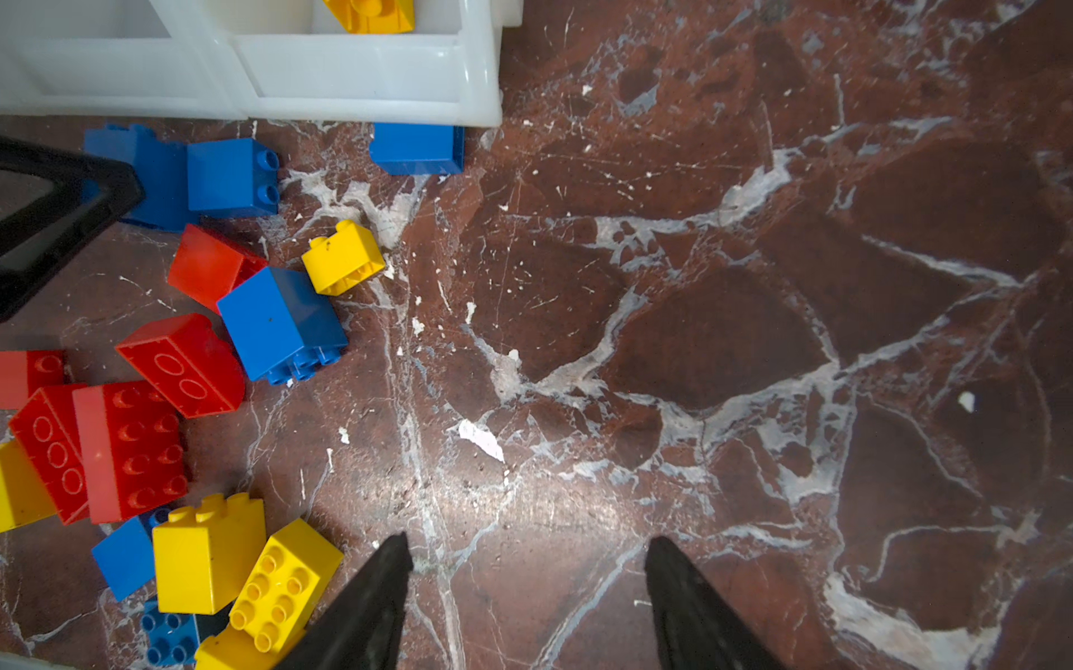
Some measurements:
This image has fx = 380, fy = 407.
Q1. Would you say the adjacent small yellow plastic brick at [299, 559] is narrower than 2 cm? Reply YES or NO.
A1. NO.

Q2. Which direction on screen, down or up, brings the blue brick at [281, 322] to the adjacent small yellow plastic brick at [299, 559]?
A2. down

